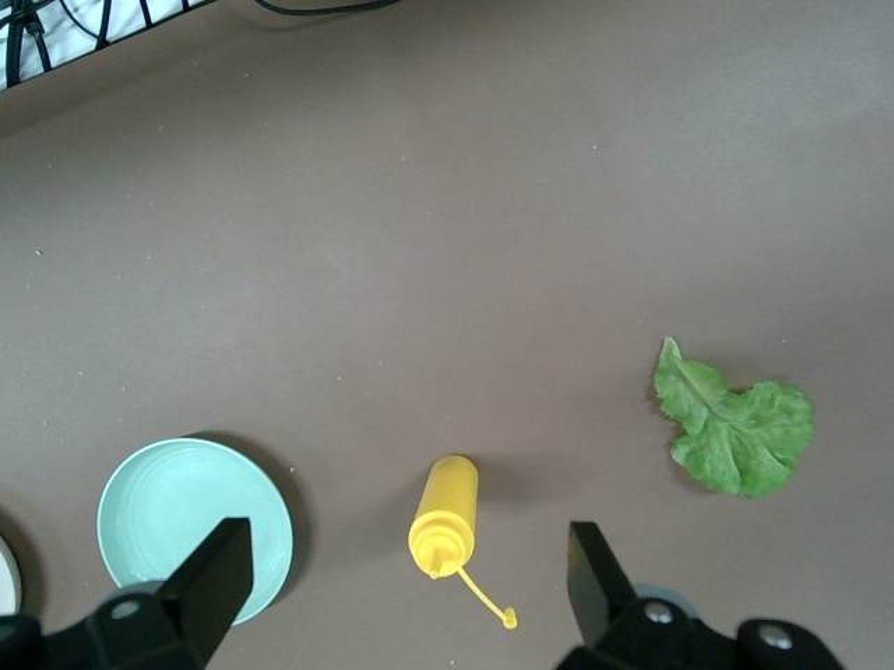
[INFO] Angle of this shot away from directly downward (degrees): 8
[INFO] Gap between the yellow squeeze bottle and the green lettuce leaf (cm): 17.0
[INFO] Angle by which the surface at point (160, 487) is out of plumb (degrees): 82
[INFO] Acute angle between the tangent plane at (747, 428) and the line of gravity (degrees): 82
